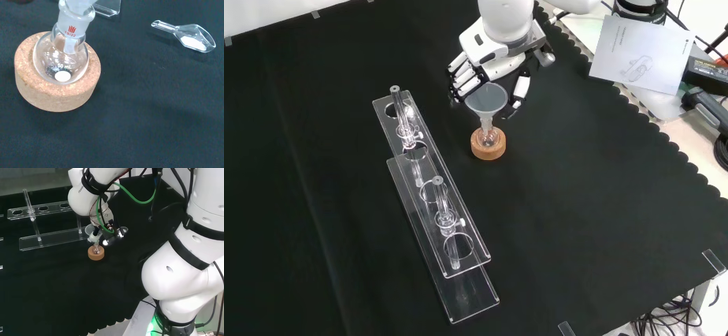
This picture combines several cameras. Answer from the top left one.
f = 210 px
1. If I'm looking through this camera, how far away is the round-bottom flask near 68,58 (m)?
0.180
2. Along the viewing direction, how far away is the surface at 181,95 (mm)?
270
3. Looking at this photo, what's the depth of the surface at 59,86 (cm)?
18.3
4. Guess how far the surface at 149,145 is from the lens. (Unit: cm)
21.5
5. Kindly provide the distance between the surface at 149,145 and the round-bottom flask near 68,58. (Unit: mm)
117
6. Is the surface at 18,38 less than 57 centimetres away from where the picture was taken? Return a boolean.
true
